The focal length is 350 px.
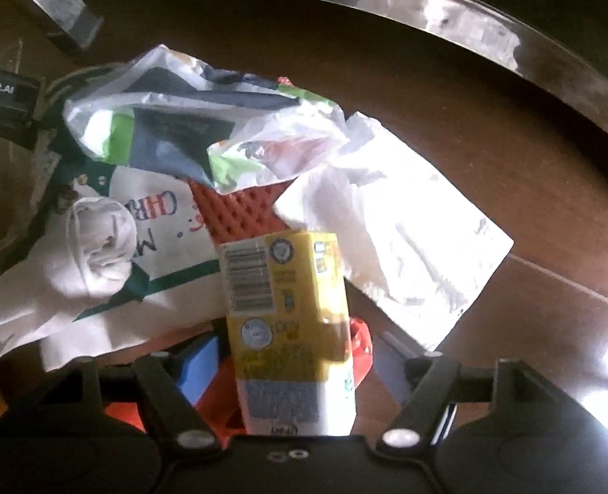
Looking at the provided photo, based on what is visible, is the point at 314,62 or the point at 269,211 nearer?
the point at 269,211

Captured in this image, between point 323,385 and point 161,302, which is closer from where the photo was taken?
point 323,385

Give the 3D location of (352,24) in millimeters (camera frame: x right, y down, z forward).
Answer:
(33, -151, 198)

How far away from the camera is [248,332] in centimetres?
11.8

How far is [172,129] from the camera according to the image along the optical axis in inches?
5.42

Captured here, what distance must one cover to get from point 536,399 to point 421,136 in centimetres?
15.8

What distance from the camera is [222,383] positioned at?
0.151 meters

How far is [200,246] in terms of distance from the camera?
0.508 ft

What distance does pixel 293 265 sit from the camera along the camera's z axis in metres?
0.118

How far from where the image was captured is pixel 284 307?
119 mm

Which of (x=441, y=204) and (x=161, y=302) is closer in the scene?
(x=161, y=302)

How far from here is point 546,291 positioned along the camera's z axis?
0.597 feet

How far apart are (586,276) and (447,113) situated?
0.488ft

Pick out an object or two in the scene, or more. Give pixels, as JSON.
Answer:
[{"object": "yellow carton", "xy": [285, 314]}]

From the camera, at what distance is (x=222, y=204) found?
0.163 metres

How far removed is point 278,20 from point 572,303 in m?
0.276

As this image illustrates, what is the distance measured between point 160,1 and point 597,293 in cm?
39.1

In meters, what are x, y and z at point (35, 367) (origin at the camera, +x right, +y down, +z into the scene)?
(-0.195, 0.086, 0.184)
